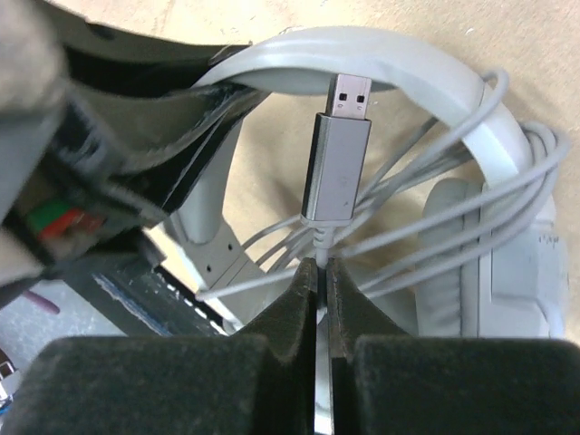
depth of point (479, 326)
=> Approximately 129 mm.
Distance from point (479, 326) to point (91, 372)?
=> Approximately 128 mm.
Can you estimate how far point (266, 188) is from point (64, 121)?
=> Approximately 193 mm.
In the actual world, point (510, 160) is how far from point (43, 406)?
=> Approximately 134 mm.
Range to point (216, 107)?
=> Approximately 143 mm.
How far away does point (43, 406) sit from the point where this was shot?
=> Approximately 32 mm.
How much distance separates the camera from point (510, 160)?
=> Approximately 123 mm.
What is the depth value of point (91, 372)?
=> Approximately 34 mm.
